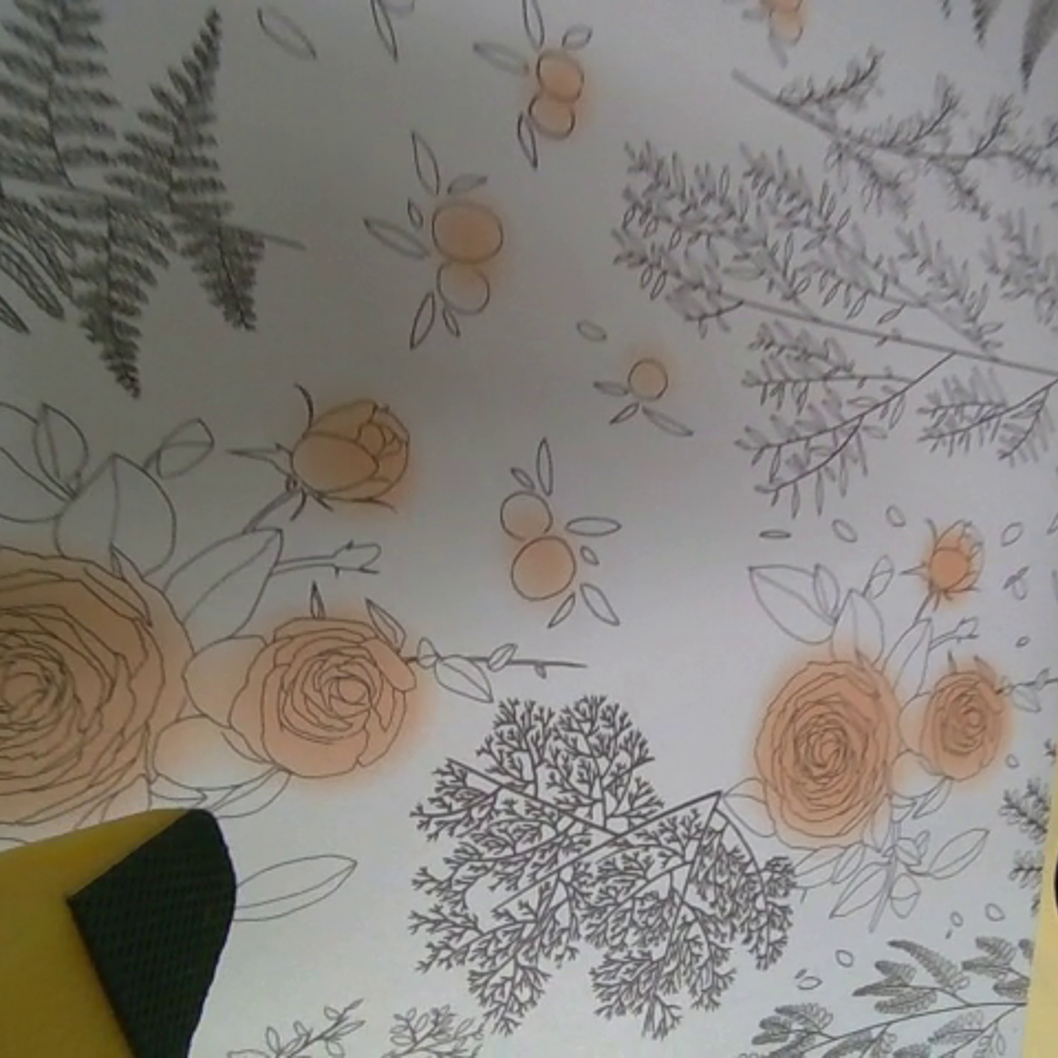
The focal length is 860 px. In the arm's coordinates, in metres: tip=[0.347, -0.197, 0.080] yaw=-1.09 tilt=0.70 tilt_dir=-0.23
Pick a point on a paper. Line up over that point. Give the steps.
Paper: at (523, 452)
Going straight down, the gripper lands at: (463, 748)
Gap right in the image ~ 0.010 m
Gap up in the image ~ 0.052 m
Image right, in the arm's axes = (cos(yaw), sin(yaw)) = (cos(-1.09), sin(-1.09)) = (0.462, -0.887)
Image up, in the arm's axes = (-sin(yaw), cos(yaw)) = (0.887, 0.462)
Move = gap right * image right + gap up * image up = 0.010 * (0.462, -0.887) + 0.052 * (0.887, 0.462) = (0.051, 0.015) m
New position = tip + move = (0.347, -0.197) + (0.051, 0.015) = (0.398, -0.182) m
Distance to move = sqrt(0.051**2 + 0.015**2) = 0.053 m
Lined up before moving (within 0.02 m)? 0.053 >= 0.02, so no
